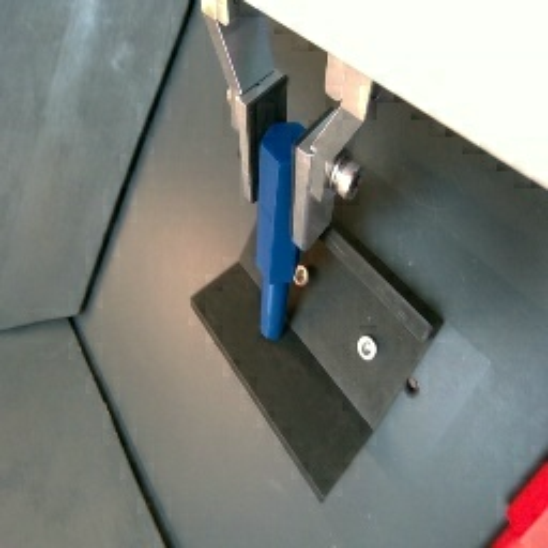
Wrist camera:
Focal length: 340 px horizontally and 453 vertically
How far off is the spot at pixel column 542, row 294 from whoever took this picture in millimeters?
150 mm.
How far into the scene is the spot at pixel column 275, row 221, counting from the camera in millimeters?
145 mm.
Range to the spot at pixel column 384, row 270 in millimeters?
167 mm.
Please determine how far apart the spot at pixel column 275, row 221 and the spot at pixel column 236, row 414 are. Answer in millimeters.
136 mm.
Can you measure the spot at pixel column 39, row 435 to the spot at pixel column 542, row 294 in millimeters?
383 mm.
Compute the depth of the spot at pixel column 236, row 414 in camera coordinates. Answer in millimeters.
241 mm.
